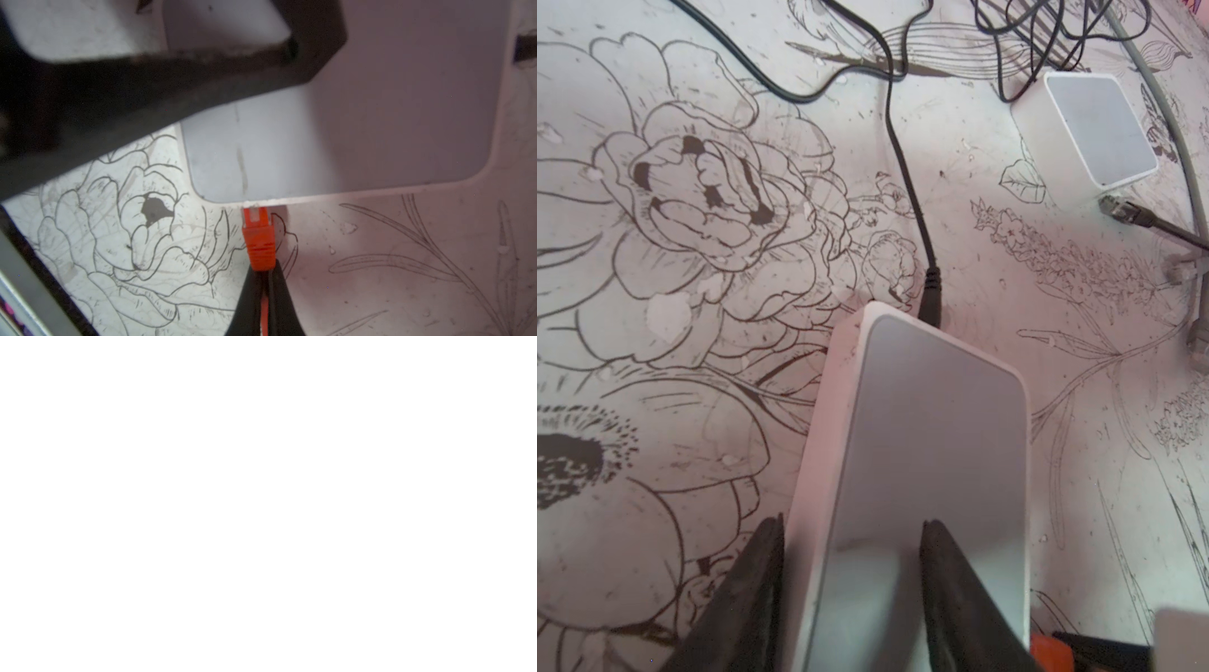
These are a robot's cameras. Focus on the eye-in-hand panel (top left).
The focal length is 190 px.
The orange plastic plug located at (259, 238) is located 2.7 cm from the end effector's fingertips.
